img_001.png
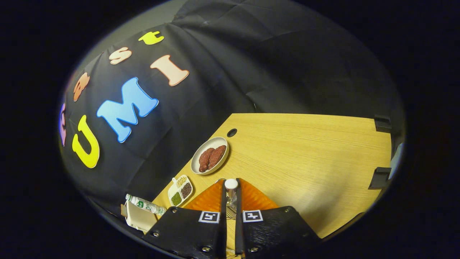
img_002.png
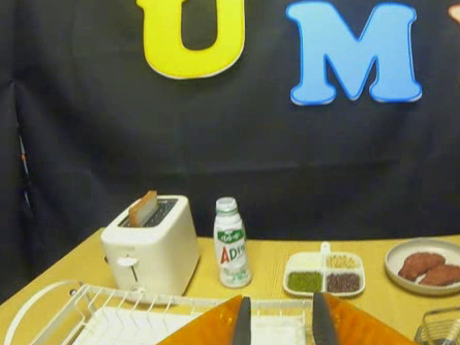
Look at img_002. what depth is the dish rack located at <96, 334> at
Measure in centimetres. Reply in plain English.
It's roughly 47.2 centimeters from the lens.
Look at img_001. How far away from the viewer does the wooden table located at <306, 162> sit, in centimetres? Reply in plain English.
Looks like 23.9 centimeters.
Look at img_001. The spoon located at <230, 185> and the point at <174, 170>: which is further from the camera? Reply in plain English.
The point at <174, 170> is the more distant one.
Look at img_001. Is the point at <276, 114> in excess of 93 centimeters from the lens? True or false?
False.
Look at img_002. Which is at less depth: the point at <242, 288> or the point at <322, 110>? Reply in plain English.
The point at <242, 288> is closer to the camera.
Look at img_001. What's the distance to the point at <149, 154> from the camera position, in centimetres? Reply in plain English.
The camera is 54.5 centimeters from the point at <149, 154>.
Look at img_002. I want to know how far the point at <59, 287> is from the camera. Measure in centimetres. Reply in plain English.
That's 62.2 centimeters.
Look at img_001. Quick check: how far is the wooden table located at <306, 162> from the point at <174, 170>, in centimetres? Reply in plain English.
That's roughly 69.0 centimeters.
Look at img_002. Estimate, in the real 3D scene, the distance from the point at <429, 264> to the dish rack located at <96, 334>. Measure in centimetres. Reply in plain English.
Around 61.8 centimeters.
